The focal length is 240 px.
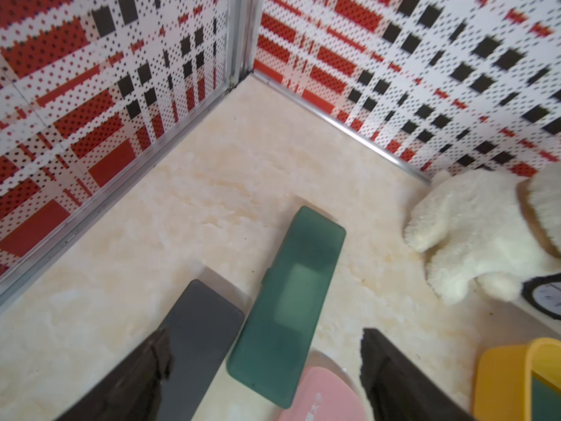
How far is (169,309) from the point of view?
24.6 centimetres

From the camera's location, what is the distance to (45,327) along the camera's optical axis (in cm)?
21.1

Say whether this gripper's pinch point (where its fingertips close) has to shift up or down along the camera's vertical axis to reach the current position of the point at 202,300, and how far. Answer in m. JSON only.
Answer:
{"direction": "down", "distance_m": 0.035}

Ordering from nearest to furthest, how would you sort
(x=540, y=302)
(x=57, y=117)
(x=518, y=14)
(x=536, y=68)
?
(x=57, y=117) → (x=518, y=14) → (x=536, y=68) → (x=540, y=302)

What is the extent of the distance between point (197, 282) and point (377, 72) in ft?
1.307

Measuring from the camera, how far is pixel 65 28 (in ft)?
0.620

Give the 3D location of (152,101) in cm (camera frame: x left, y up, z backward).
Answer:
(18.5, 14.7, -32.7)

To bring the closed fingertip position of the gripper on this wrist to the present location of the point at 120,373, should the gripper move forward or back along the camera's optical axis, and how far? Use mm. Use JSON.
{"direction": "back", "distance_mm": 28}

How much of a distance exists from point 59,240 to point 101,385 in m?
0.325

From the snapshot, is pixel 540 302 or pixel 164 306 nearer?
pixel 164 306

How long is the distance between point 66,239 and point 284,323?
29.6 cm

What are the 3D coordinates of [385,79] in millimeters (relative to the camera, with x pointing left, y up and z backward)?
(-168, 199, -394)

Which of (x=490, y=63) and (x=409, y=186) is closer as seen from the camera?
(x=490, y=63)

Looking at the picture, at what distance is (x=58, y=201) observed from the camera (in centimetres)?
26.9

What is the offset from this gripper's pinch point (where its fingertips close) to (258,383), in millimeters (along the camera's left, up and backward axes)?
(14, -102, -127)

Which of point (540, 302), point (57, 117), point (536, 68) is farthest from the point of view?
point (540, 302)

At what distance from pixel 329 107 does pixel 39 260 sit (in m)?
0.503

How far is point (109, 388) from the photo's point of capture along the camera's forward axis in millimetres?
63

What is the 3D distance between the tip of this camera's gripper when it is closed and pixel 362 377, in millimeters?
42

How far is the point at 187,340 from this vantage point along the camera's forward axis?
21.8 cm

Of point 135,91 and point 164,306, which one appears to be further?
point 135,91

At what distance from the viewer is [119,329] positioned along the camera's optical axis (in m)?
0.227

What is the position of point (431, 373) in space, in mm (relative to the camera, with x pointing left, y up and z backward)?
(-175, -178, -293)

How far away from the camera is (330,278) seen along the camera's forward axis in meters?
0.288

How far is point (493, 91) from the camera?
1.139ft

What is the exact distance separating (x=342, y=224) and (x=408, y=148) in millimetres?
227

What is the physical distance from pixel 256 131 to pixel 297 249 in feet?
0.642
